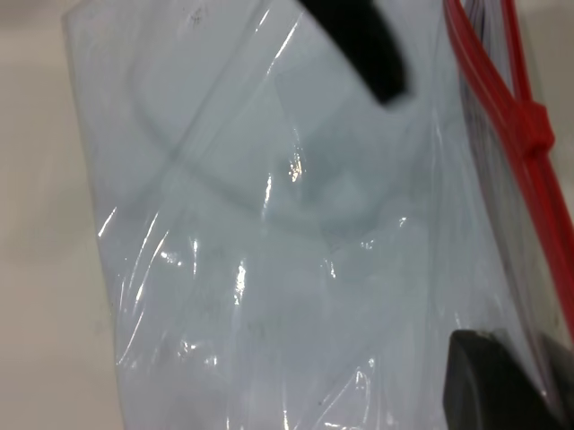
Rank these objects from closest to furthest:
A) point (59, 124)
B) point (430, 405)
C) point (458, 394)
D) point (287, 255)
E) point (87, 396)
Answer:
point (458, 394)
point (430, 405)
point (287, 255)
point (87, 396)
point (59, 124)

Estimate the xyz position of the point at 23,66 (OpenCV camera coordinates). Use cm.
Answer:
(-16.2, -9.6, 34.5)

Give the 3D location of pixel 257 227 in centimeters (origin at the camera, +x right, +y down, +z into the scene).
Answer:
(-1.0, 0.3, 21.8)

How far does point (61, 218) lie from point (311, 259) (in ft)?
0.521

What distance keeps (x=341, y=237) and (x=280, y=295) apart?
0.032 meters

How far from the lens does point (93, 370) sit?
0.855 feet

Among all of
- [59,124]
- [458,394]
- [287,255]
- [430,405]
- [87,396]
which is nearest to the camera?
[458,394]

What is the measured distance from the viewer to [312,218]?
0.210 meters

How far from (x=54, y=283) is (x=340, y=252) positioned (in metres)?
0.163

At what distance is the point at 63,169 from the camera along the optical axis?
0.307m

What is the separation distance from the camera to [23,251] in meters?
0.299

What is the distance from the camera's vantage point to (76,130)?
0.313m

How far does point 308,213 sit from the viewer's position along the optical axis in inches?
8.30

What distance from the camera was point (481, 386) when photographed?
9.8 cm

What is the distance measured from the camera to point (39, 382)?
27.0 centimetres

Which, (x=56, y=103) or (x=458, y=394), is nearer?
(x=458, y=394)

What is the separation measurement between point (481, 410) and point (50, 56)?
331 millimetres

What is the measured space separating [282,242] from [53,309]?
13.9cm

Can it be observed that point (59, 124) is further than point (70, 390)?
Yes

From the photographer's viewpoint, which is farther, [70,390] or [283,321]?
[70,390]

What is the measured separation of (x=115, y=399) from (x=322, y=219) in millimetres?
131

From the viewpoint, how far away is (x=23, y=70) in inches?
13.55

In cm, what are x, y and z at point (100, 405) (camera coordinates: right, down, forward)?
(-8.3, 8.6, 25.4)
